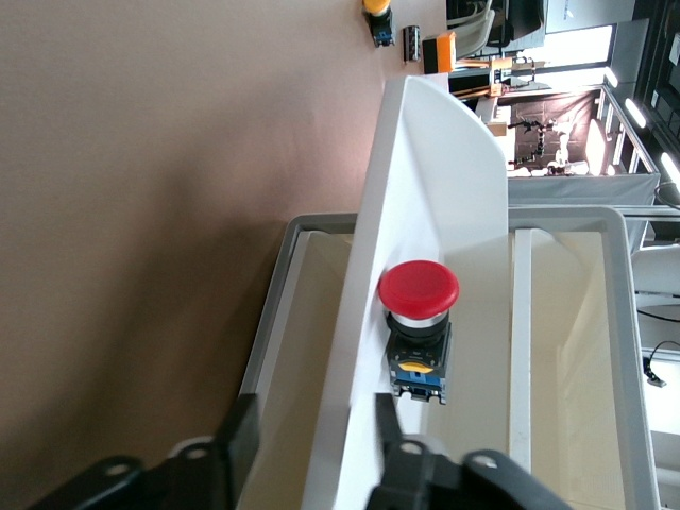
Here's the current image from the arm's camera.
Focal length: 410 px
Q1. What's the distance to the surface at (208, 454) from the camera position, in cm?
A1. 11.5

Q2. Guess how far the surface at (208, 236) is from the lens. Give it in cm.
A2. 30.6

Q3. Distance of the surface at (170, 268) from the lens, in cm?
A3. 27.4

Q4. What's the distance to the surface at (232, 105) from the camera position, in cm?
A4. 32.5

